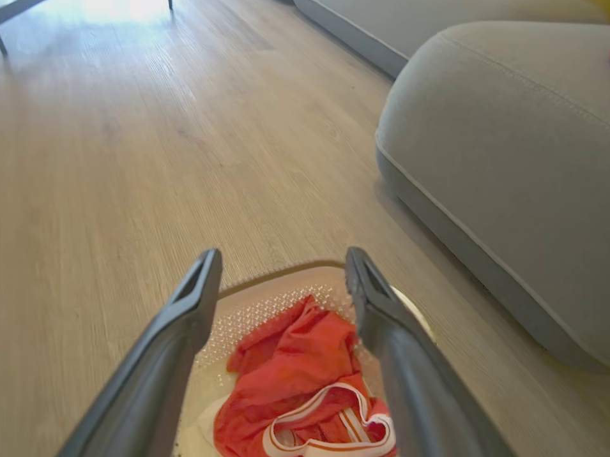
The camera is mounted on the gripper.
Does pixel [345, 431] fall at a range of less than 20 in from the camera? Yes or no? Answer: Yes
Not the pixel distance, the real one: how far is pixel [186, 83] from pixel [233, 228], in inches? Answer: Approximately 23.2 in.
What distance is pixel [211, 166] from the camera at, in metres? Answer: Close to 0.705 m.
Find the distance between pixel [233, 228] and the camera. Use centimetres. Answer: It's about 60.2 cm away.
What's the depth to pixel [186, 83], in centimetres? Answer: 91.9 cm from the camera.
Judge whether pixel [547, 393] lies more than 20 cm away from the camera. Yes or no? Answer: Yes
